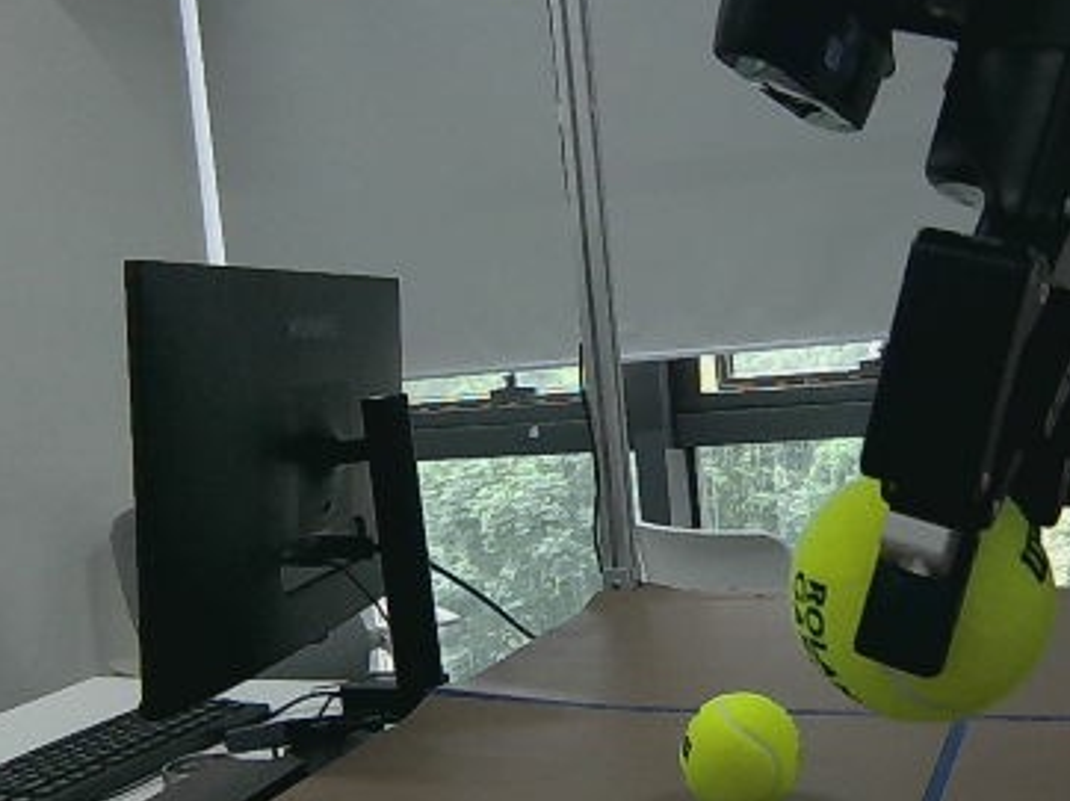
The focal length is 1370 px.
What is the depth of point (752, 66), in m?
0.378
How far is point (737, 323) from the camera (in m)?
2.537
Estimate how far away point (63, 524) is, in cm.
230.9
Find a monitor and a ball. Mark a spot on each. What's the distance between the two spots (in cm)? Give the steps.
Monitor: at (270, 433), depth ≈ 109.4 cm
Ball: at (743, 737), depth ≈ 74.5 cm
Difference across the image ≈ 38.5 cm
Depth difference = 109.4 − 74.5 = 34.9 cm
Distance = √(difference across the image² + depth difference²) = √(38.5² + 34.9²) = 52.0 cm
